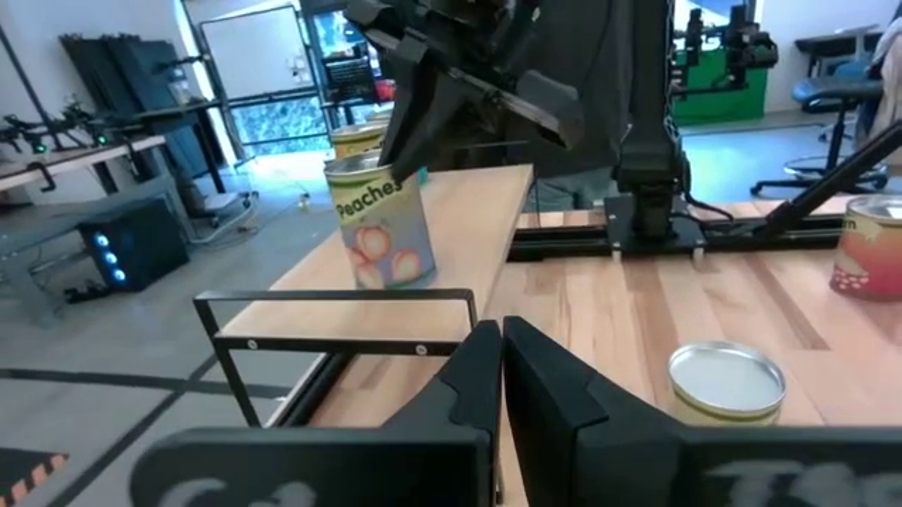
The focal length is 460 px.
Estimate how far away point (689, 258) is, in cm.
63.1
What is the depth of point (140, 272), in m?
2.85
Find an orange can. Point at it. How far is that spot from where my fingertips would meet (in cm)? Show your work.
Where the fingertips would meet: pixel (497, 338), depth ≈ 11.0 cm
Orange can: pixel (866, 279), depth ≈ 48.0 cm
Ahead = object depth - fingertip depth = 48.0 - 11.0 = 37.0 cm
Right of the fingertips ≈ 42.6 cm
Down from the fingertips ≈ 0.3 cm
Straight-line distance = √(ahead² + right² + down²) = √(37.0² + 42.6² + 0.3²) = 56.4 cm
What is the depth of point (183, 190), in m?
3.53
